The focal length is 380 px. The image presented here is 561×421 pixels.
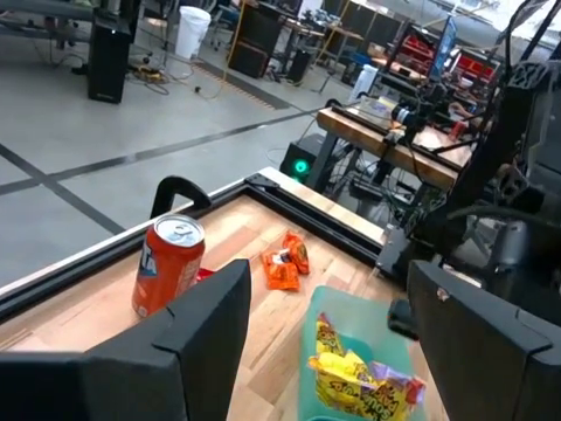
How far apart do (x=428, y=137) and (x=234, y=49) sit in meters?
4.28

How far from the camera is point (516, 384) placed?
60mm

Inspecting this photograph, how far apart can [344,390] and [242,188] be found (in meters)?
0.49

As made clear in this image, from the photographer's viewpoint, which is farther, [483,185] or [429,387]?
[483,185]

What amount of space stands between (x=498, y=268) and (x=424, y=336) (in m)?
0.26

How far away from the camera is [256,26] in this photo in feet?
17.66

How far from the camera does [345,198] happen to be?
275.4 centimetres

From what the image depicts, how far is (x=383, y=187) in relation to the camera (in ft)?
9.54

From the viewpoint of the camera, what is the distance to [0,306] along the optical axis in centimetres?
39.9

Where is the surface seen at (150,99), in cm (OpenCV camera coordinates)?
(-121.4, -103.2, 360.0)

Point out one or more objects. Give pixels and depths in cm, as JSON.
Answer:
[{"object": "light green bin", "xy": [367, 339], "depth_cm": 54.2}]

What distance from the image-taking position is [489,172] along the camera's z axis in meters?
0.57

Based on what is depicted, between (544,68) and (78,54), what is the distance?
169.79 inches

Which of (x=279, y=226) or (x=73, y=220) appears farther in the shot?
(x=73, y=220)

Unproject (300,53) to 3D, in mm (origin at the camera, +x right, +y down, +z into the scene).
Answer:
(312, -2355, 5669)

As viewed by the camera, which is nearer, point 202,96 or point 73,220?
point 73,220

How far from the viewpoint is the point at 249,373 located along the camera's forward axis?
1.453ft

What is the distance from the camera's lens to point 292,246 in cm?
65.3
